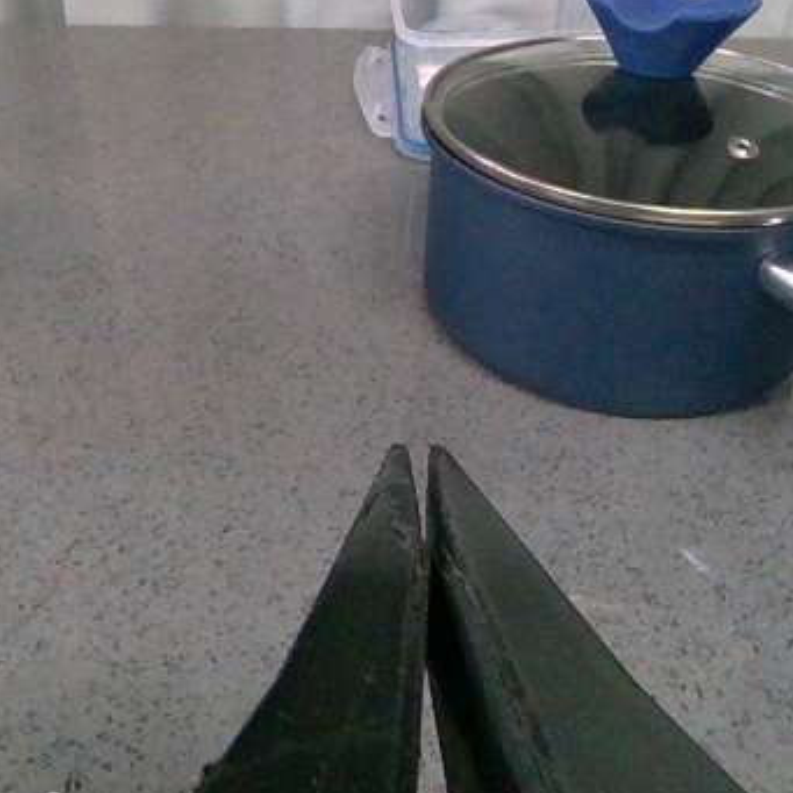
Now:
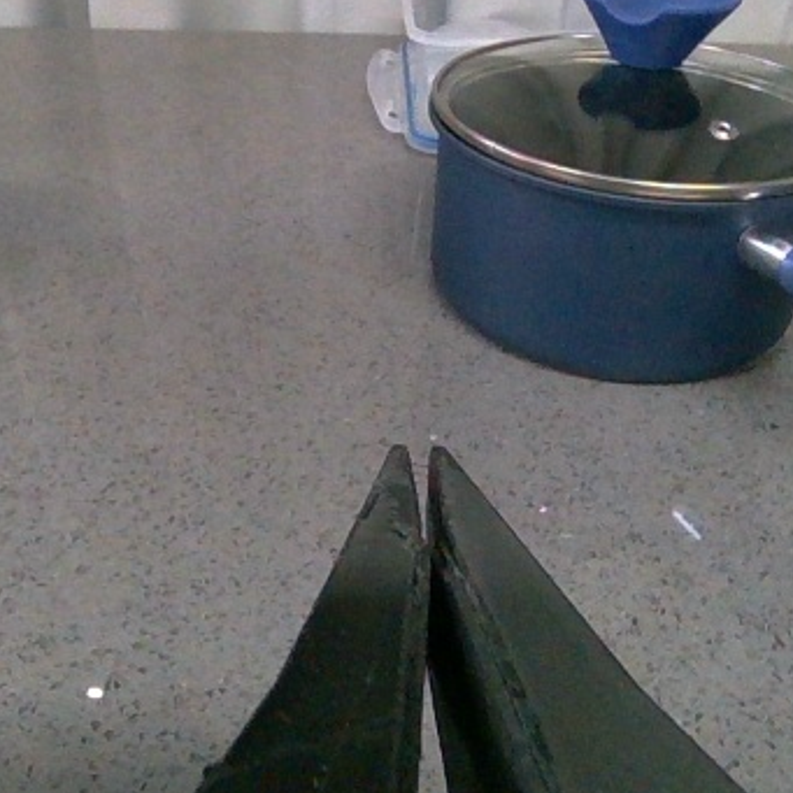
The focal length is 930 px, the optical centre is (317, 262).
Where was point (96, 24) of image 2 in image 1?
[71, 19]
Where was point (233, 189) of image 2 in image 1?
[213, 201]
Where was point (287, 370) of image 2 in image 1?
[269, 406]
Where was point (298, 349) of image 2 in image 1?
[282, 382]
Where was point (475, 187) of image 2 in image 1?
[470, 206]
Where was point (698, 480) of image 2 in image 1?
[716, 530]
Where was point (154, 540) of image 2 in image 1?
[123, 608]
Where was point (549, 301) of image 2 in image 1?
[553, 331]
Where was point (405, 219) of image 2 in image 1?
[396, 233]
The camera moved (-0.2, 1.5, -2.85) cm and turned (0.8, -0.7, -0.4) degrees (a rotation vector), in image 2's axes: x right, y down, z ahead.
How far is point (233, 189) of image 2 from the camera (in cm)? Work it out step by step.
Same point in image 1: (213, 201)
Lens distortion: small
With the camera's turn undone = (213, 201) rotated by (-0.8, 0.7, 0.4) degrees = (225, 213)
Shift in y = 213 - 189 = 24 px
Pixels from centre = 213 - 262 = -49 px
Depth = (focal length × move down - pixels from centre × move ahead) / shift = (930 × 1.5 - (-49) × (-2.85)) / 24 = (1395 - 139.65) / 24 = 1255.35 / 24 = 52.3 cm
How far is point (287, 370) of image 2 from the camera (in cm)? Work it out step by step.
Same point in image 1: (269, 406)
Lens distortion: small
With the camera's turn undone = (269, 406) rotated by (-0.8, 0.7, 0.4) degrees = (279, 419)
Shift in y = 419 - 370 = 49 px
Pixels from centre = 419 - 262 = 157 px
Depth = (focal length × move down - pixels from centre × move ahead) / shift = (930 × 1.5 - 157 × (-2.85)) / 49 = (1395 - (-447.45)) / 49 = 1842.45 / 49 = 37.6 cm
